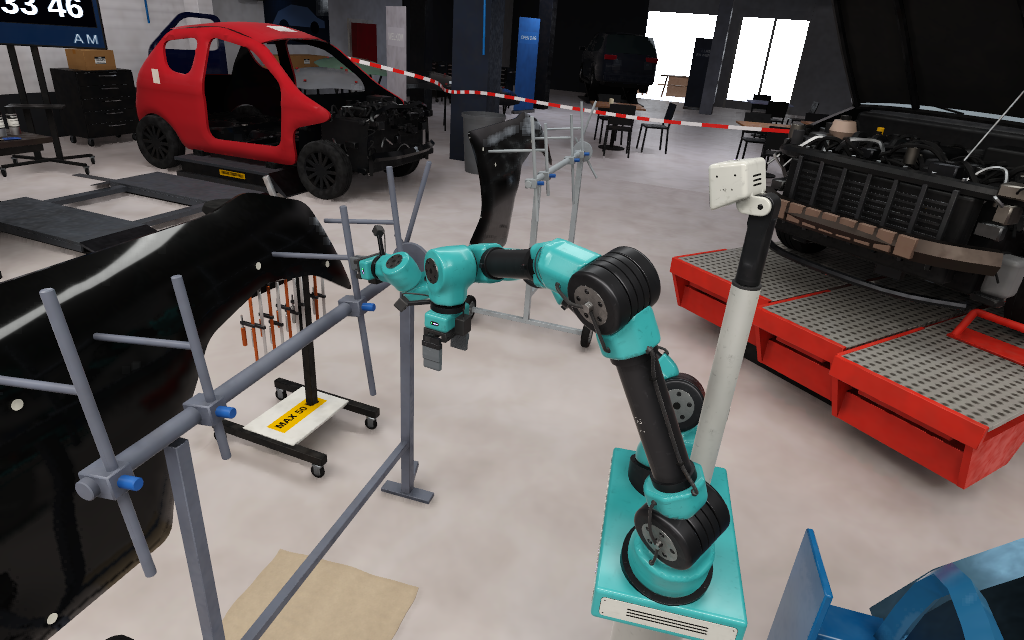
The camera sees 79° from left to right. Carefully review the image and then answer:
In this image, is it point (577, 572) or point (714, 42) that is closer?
point (577, 572)

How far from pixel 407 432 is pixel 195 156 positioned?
6.135 metres

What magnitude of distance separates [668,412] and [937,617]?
75.3 cm

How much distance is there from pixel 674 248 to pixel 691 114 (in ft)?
43.378

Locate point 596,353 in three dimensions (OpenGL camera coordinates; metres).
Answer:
(0.531, -0.210, -3.875)

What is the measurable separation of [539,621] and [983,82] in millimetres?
3580

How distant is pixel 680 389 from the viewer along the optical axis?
1433 mm

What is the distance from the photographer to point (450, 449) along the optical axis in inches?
113.89

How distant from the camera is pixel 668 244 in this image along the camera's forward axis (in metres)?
6.080

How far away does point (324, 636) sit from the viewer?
1.970 meters

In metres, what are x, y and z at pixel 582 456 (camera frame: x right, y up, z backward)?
(0.333, -0.645, -2.914)

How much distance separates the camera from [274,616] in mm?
1725

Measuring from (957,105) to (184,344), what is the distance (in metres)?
4.177

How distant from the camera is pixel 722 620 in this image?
1.159 m

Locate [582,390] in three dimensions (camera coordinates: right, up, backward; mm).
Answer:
(395, -395, -3458)

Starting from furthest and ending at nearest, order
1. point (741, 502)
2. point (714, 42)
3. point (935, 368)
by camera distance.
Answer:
point (714, 42)
point (935, 368)
point (741, 502)

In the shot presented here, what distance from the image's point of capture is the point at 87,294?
1.325 m

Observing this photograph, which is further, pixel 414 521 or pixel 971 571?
pixel 414 521

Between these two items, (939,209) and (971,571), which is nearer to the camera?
(971,571)

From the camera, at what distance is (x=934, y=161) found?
3.034 m

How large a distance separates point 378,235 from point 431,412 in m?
1.638

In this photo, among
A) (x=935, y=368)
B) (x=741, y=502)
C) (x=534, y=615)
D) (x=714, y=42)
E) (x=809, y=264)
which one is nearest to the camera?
(x=534, y=615)

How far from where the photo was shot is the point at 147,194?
6.223 metres
